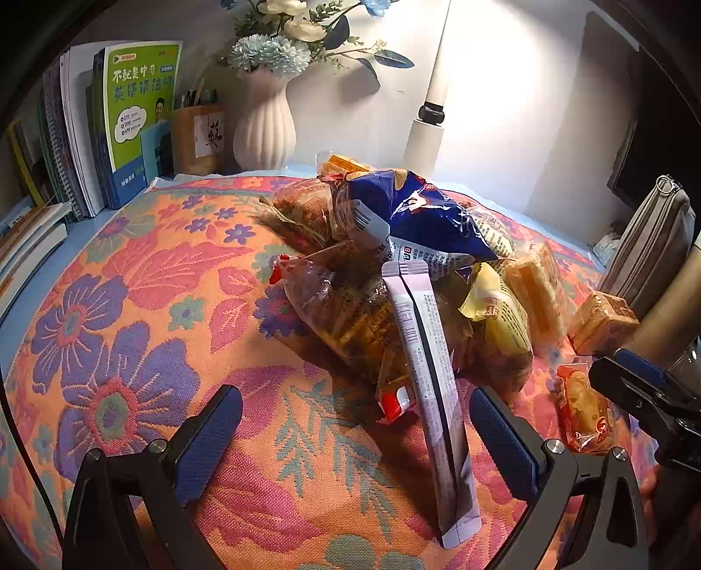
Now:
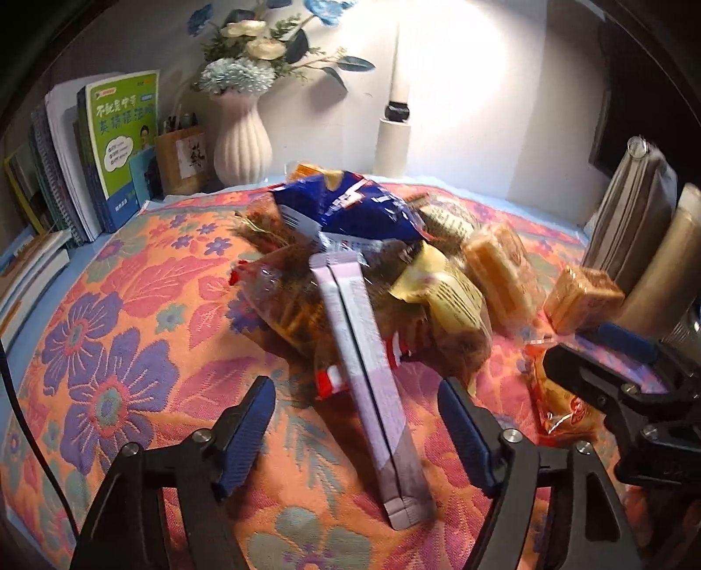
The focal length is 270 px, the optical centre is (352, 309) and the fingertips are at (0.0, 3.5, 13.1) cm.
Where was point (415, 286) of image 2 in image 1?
[479, 305]
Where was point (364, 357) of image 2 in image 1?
[438, 379]
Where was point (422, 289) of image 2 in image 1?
[488, 309]
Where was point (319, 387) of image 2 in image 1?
[383, 409]
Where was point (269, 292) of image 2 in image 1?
[319, 296]
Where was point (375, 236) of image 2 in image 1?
[441, 247]
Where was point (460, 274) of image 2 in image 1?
[511, 294]
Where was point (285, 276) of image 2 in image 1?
[337, 279]
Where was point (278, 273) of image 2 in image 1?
[329, 275]
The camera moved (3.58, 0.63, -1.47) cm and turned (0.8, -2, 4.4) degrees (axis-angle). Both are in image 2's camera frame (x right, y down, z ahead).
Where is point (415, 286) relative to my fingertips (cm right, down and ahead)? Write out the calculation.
Match in image 1: (479, 305)
Lens distortion: too large to triangulate
Depth by eye ≈ 13.6 cm
Right of the camera = (x − centre x) × depth / focal length = (415 − 352) × 13.6 / 270 = 3.2 cm
Down from the camera = (y − centre y) × depth / focal length = (286 − 309) × 13.6 / 270 = -1.2 cm
Offset = (right, down, depth) − fingertips = (3.2, -1.2, 13.6) − (0.0, 3.5, 13.1) = (3.2, -4.7, 0.5) cm
Between the fingers? no
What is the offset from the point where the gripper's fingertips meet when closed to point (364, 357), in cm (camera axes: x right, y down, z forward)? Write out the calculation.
Match in image 1: (438, 379)
Lens distortion: small
Without the rotation = (438, 379) rotated by (-0.8, 2, -4.4) degrees = (454, 377)
Disparity in x = 454 − 364 = 90 px
Pixels from centre = 454 − 352 = 102 px
Depth = (focal length × move right − pixels from centre × move ahead) / disparity = (270 × 3.58 − 102 × (-1.47)) / 90 = (966.6 − (-149.94)) / 90 = 1116.54 / 90 = 12.4 cm
Right of the camera = (x − centre x) × depth / focal length = (364 − 352) × 12.4 / 270 = 0.6 cm
Down from the camera = (y − centre y) × depth / focal length = (357 − 309) × 12.4 / 270 = 2.2 cm
Offset = (right, down, depth) − fingertips = (0.6, 2.2, 12.4) − (0.0, 3.5, 13.1) = (0.6, -1.3, -0.7) cm
Between the fingers? maybe
